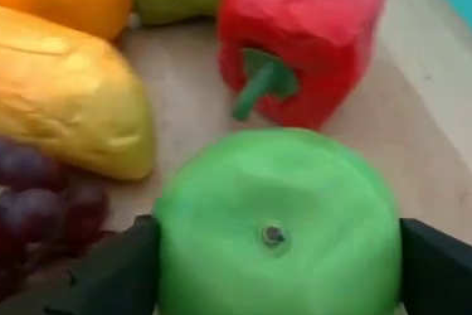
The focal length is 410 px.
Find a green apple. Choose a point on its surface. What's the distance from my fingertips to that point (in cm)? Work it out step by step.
Where the fingertips would meet: at (275, 234), depth ≈ 10.9 cm
Green apple: at (273, 265), depth ≈ 8.8 cm
Forward = object depth - fingertip depth = 8.8 - 10.9 = -2.1 cm
Right of the fingertips ≈ -0.2 cm
Down from the fingertips ≈ 0.3 cm
Total distance = √(forward² + right² + down²) = √((-2.1)² + (-0.2)² + 0.3²) = 2.1 cm
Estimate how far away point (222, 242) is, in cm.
9.2
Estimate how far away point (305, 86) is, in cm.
17.1
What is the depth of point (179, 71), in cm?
22.3
